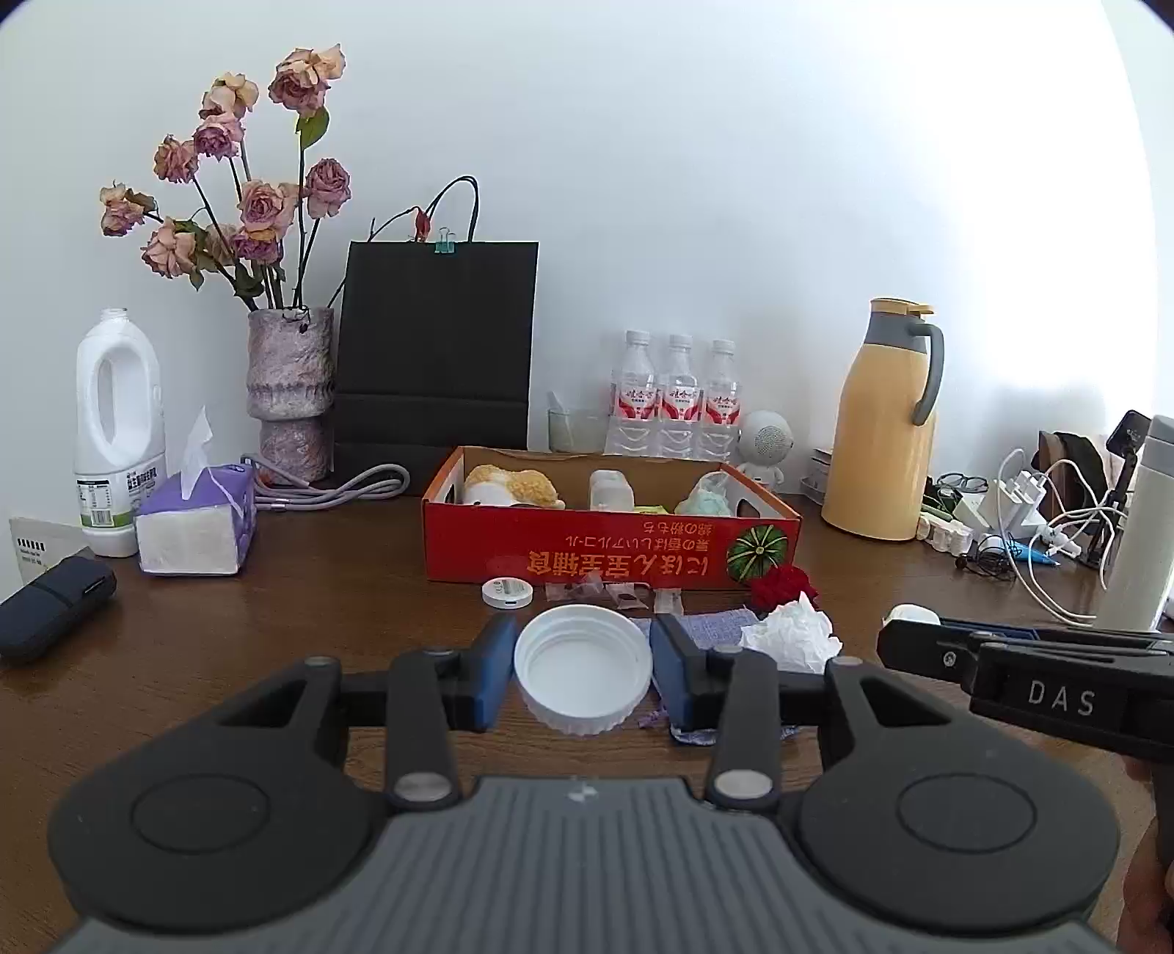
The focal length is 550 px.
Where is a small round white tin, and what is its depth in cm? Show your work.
Location: (506, 593)
Opposite edges: (481, 594), (533, 594)
Apparent size = 533 - 481 = 52 px
True size ≈ 4.1 cm
Depth = focal length · true size / apparent size = 550 · 4.1 / 52 = 43.4 cm
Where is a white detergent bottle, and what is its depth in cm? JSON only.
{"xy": [121, 434], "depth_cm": 40.4}
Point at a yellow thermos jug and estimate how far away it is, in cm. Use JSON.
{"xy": [884, 434], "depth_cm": 61.7}
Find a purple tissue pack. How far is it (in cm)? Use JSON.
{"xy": [198, 518], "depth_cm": 38.2}
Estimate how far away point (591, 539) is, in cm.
44.9
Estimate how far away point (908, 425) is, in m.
0.600
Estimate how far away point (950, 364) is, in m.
0.822
